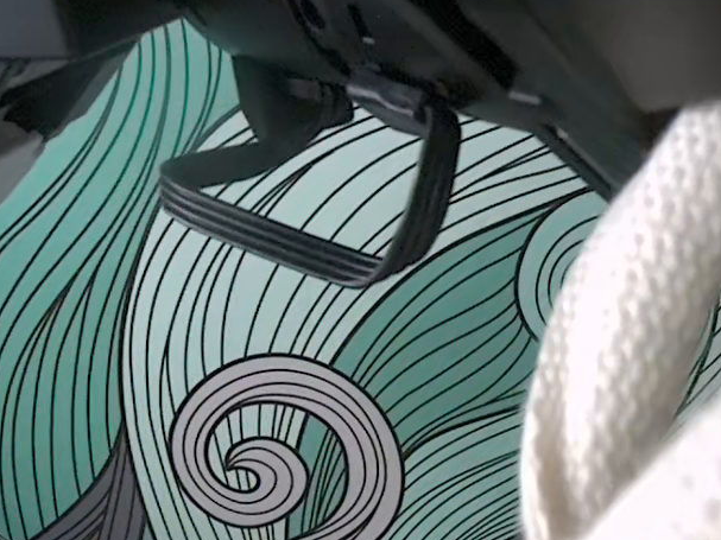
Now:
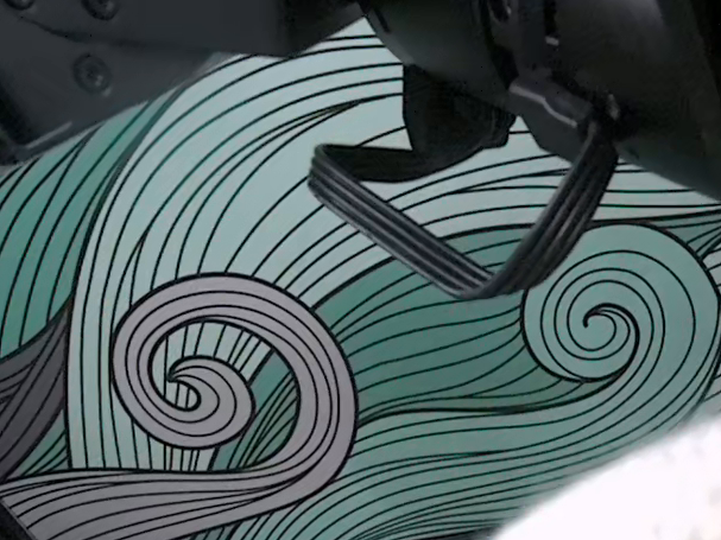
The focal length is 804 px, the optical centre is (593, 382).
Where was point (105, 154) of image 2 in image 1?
[114, 282]
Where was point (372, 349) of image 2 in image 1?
[393, 386]
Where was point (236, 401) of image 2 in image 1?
[291, 470]
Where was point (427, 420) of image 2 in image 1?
[461, 435]
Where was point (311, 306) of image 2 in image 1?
[329, 363]
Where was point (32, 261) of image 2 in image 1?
[82, 398]
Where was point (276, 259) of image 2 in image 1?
[284, 330]
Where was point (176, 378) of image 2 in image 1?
[232, 465]
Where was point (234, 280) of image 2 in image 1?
[256, 361]
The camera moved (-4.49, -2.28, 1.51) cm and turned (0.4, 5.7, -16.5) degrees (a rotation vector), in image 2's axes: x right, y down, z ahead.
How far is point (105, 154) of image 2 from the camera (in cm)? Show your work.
Same point in image 1: (114, 282)
Lens distortion: small, but non-square pixels can throw off triangulation
Depth by eye ≈ 49.7 cm
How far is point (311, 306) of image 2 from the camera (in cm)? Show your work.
Same point in image 1: (329, 363)
Lens distortion: small
Without the rotation = (329, 363) rotated by (-0.4, -5.7, 16.5) degrees = (255, 279)
Disparity in x = 255 − 311 = -56 px
Pixels from centre = 255 − 593 = -338 px
Depth = (focal length × move right − pixels from centre × move ahead) ÷ disparity = (804 × (-4.49) − (-338) × 1.51) ÷ (-56) = (-3609.96 − (-510.38)) ÷ (-56) = -3099.58 ÷ (-56) = 55.3 cm
